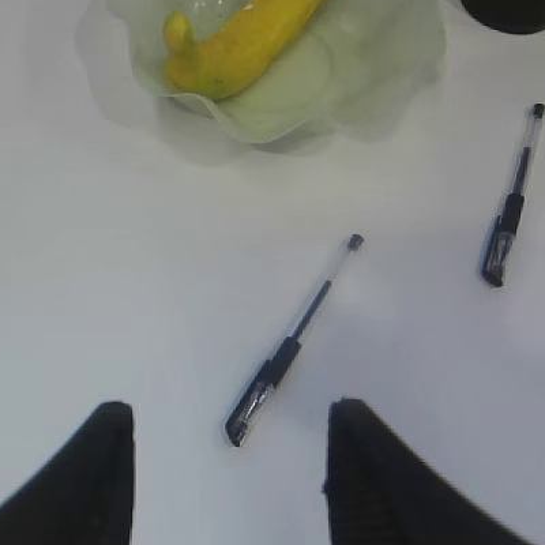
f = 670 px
TCP correction for the pale green plate at pixel [376, 32]: 10.6 centimetres right, then 6.0 centimetres up.
Image vertical correction to aim the gripper at the yellow banana at pixel [220, 66]: Up.
measured fingertip distance to the pen at pixel [265, 383]: 24.9 centimetres.
forward reach from the gripper tips to the pale green plate at pixel [376, 32]: 40.4 centimetres.
camera range to the yellow banana at pixel [220, 66]: 42.1 centimetres.
